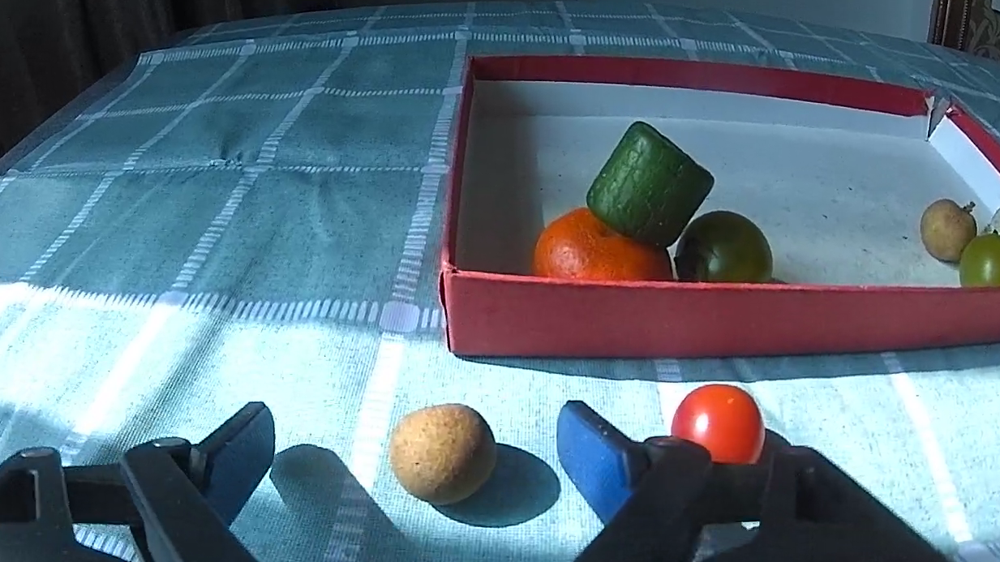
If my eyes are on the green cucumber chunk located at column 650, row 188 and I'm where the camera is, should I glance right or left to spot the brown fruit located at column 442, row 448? left
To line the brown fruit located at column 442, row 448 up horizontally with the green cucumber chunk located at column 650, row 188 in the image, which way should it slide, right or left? right
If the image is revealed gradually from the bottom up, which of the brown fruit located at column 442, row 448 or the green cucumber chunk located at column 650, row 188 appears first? the brown fruit
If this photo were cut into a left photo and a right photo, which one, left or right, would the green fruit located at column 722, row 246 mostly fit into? right
